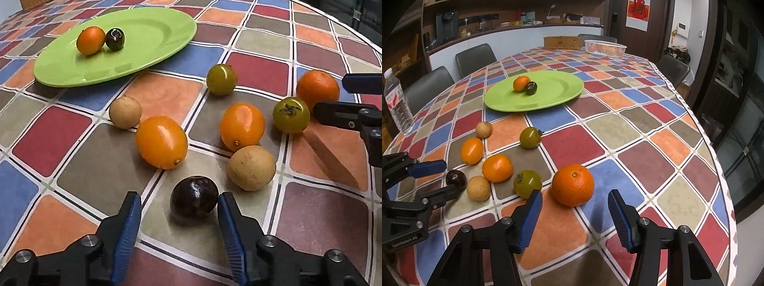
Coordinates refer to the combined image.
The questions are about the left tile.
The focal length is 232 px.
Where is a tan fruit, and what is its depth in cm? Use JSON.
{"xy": [251, 167], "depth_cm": 12.5}
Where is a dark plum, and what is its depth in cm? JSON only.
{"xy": [194, 200], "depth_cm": 11.7}
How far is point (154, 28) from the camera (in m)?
0.306
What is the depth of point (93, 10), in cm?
45.2
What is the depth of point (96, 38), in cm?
25.3
